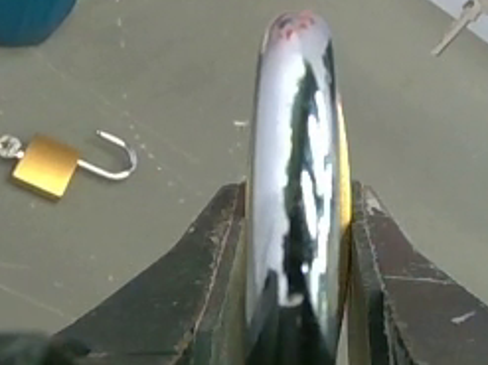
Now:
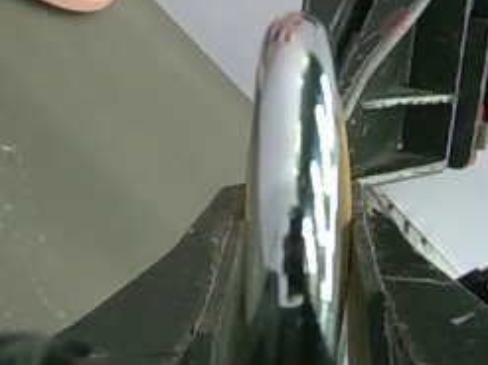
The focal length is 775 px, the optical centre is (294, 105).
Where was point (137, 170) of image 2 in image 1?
[365, 127]
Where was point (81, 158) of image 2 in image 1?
hidden
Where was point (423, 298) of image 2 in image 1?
on the gripper
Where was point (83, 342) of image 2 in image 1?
on the gripper
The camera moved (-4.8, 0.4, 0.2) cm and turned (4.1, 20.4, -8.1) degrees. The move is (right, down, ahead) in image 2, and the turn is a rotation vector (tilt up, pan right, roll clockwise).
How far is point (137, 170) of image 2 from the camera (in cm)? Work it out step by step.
In image 1: (365, 127)
Lens distortion: small
Corrected for the turn = (365, 127) rotated by (-4.1, -20.4, 8.1) degrees = (76, 175)
Parallax in x = 76 − 137 = -61 px
Pixels from centre = 76 − 294 = -218 px
Depth = (focal length × move right − pixels from centre × move ahead) ÷ parallax = (775 × (-4.8) − (-218) × 0.2) ÷ (-61) = (-3720 − (-43.6)) ÷ (-61) = -3676.4 ÷ (-61) = 60.3 cm
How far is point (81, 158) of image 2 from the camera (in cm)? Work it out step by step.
In image 1: hidden, so can't triangulate
Depth ≈ 57.1 cm
